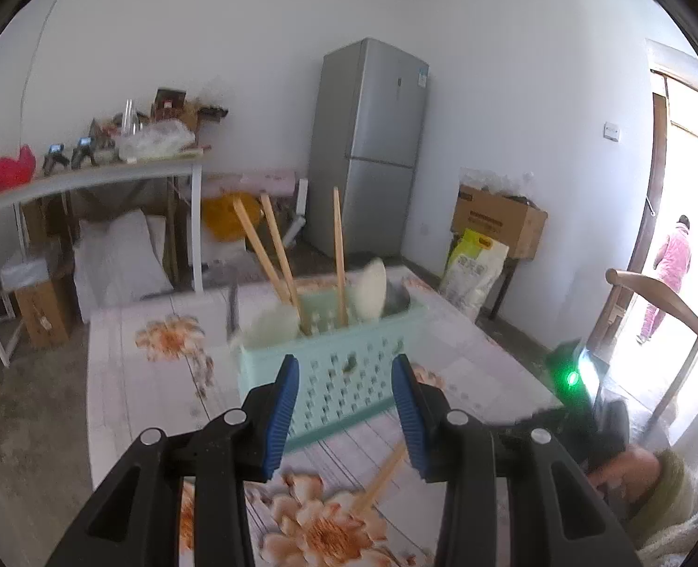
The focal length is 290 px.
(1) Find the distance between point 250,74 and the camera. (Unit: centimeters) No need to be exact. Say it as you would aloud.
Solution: One hundred fifty-seven centimetres
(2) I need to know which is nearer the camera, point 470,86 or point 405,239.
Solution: Point 470,86
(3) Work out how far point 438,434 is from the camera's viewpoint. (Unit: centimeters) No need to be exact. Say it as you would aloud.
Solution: Seven centimetres
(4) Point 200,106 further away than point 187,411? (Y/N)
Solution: Y
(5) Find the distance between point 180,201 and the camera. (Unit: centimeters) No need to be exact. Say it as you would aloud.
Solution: One hundred fifty-one centimetres
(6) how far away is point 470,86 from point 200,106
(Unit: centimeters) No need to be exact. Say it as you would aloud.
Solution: One hundred seventy-eight centimetres
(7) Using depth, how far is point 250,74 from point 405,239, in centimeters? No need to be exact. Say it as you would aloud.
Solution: One hundred seventy-six centimetres
